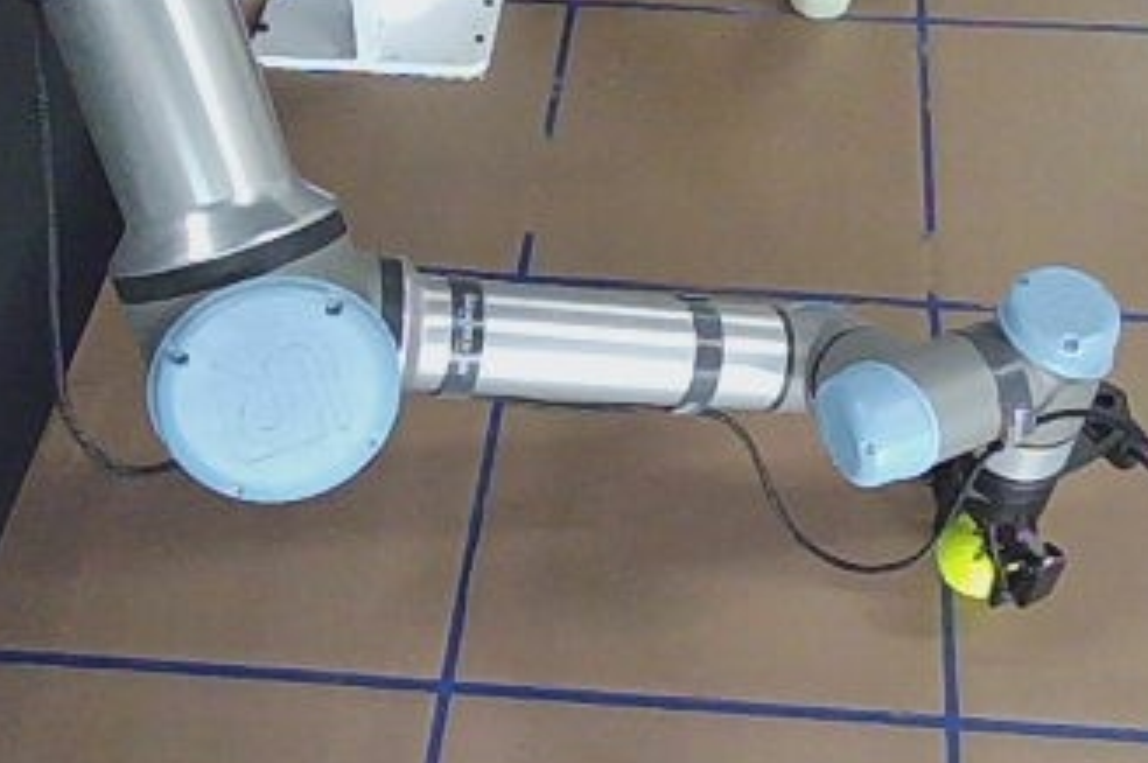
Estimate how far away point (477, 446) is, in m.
1.148
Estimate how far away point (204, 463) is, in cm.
61.3
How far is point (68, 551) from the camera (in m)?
1.090
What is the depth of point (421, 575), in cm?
107.8
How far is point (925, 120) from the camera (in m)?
1.380
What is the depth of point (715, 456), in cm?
113.8
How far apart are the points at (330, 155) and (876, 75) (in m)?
0.591
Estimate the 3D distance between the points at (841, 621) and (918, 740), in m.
0.111
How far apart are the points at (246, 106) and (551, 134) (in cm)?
75.5
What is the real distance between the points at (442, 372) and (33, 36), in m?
0.718
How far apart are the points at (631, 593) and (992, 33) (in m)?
0.776
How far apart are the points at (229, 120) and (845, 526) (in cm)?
66.3
